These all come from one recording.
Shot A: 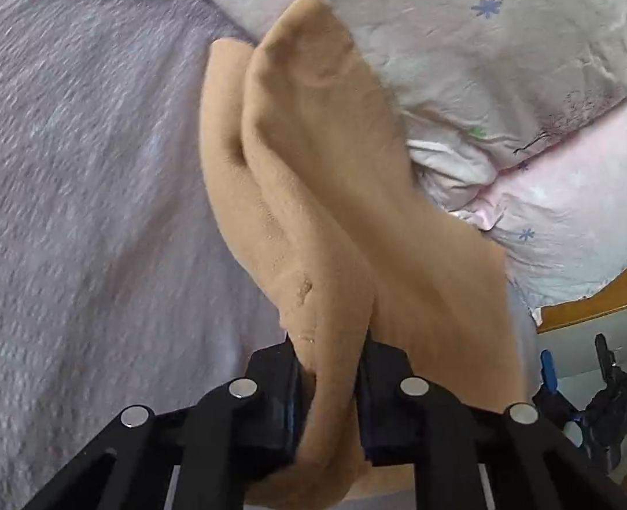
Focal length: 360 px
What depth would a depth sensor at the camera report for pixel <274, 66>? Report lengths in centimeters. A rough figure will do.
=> 16 centimetres.
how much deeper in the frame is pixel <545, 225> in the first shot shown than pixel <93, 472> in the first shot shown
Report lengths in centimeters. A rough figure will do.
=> 34 centimetres.
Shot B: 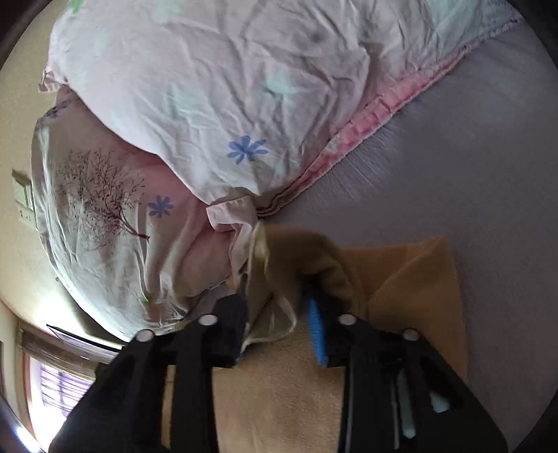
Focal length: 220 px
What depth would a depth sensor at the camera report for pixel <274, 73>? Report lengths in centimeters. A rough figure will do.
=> 9 centimetres.
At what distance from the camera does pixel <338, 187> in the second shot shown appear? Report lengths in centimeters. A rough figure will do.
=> 16 centimetres.
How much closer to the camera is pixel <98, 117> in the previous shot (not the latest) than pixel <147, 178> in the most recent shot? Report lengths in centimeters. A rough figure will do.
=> 7 centimetres.
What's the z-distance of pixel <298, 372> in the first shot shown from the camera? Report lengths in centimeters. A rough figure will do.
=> 9 centimetres.
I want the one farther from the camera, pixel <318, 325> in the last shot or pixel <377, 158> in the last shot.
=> Pixel <377, 158> in the last shot.
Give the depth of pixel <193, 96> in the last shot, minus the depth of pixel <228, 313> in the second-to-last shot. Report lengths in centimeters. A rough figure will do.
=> -4 centimetres.
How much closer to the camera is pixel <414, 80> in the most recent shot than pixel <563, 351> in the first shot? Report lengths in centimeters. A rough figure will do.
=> 175 centimetres.
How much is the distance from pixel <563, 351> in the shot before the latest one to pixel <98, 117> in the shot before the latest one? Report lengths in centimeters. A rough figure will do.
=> 255 centimetres.
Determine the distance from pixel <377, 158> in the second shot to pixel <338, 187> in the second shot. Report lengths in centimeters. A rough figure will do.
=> 4 centimetres.
